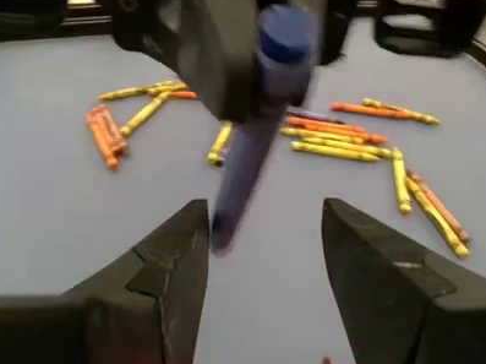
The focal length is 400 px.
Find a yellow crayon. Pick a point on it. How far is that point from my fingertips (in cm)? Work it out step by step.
Where the fingertips would meet: pixel (265, 221), depth ≈ 10.9 cm
Yellow crayon: pixel (457, 246), depth ≈ 34.2 cm
Forward = object depth - fingertip depth = 34.2 - 10.9 = 23.3 cm
Right of the fingertips ≈ 19.0 cm
Down from the fingertips ≈ 6.2 cm
Total distance = √(forward² + right² + down²) = √(23.3² + 19.0² + 6.2²) = 30.7 cm
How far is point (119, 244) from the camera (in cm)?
33.6
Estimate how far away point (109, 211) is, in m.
0.361
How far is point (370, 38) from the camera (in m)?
0.622
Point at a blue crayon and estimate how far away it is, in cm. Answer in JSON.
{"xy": [288, 25], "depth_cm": 5.8}
